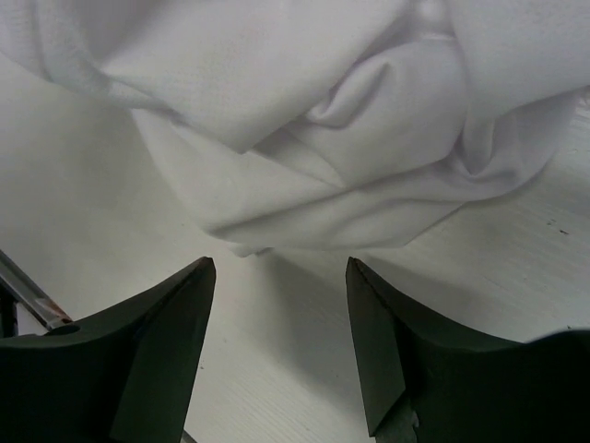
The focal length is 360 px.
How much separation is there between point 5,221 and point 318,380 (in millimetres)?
325

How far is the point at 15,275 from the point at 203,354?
9.45 inches

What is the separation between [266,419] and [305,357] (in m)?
0.060

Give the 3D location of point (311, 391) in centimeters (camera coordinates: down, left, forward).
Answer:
(9.0, -0.9, 19.6)

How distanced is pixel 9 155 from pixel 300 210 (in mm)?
298

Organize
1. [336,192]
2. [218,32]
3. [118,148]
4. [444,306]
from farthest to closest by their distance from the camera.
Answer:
[118,148] → [444,306] → [336,192] → [218,32]

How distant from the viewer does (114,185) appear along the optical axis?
23.6cm

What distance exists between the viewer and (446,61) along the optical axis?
84 millimetres

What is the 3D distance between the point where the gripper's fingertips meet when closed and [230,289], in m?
0.068

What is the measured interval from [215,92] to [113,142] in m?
0.169

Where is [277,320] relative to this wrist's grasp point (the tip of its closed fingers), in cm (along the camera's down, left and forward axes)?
(3.4, 0.4, 4.6)

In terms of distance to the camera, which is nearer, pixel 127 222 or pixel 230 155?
pixel 230 155

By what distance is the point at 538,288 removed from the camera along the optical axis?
0.129 metres

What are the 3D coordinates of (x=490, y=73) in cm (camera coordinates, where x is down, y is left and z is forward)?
(-3.2, -4.0, 7.3)

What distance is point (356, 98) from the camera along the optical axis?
8.5cm

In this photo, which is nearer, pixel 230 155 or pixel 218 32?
pixel 218 32

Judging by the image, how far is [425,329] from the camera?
7.8 cm

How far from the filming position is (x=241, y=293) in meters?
0.203

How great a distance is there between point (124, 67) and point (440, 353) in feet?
0.320

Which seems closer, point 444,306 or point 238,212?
point 238,212

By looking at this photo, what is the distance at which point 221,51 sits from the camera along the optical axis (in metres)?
0.087

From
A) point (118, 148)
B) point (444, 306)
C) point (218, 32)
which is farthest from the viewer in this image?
point (118, 148)

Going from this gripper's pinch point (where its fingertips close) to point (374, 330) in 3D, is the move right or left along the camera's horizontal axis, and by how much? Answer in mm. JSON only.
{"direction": "right", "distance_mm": 28}

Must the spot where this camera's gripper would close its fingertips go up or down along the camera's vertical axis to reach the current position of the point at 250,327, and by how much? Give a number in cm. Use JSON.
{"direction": "down", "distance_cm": 4.1}

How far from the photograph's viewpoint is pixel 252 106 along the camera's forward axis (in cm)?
8.7

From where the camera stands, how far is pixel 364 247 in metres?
0.157

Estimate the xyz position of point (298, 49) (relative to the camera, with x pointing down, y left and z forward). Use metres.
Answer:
(-0.042, -0.001, 0.084)
